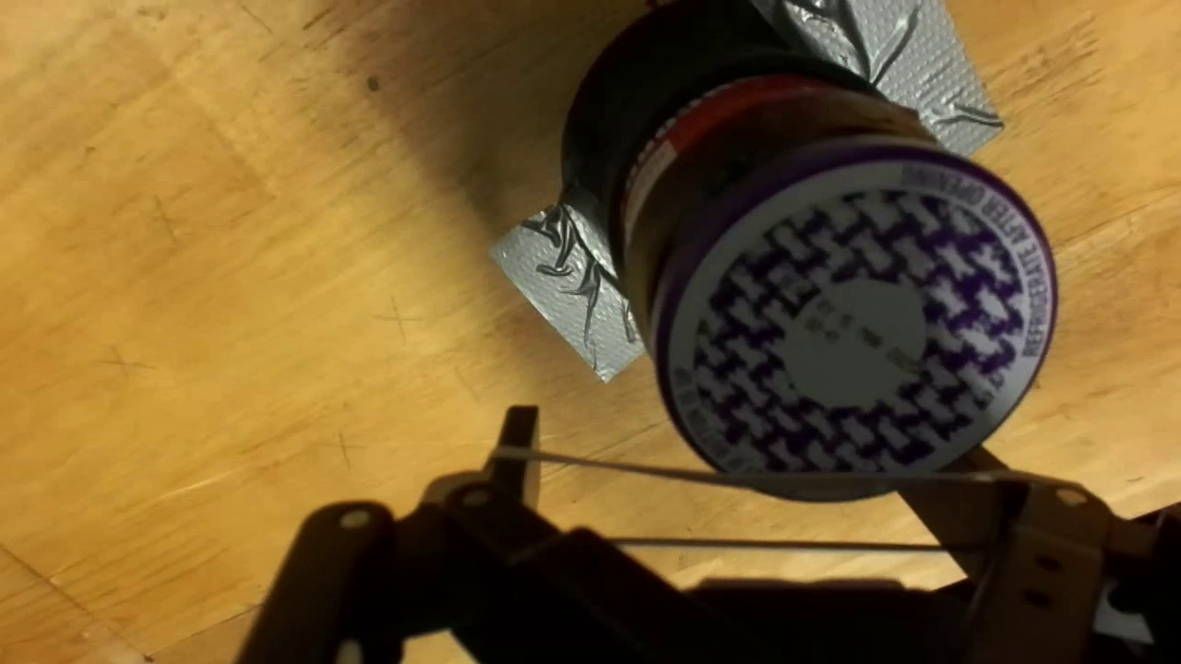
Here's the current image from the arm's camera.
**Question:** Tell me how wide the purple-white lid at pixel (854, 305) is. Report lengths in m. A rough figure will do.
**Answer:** 0.07 m.

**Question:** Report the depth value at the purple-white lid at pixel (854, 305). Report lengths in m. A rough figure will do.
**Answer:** 0.11 m.

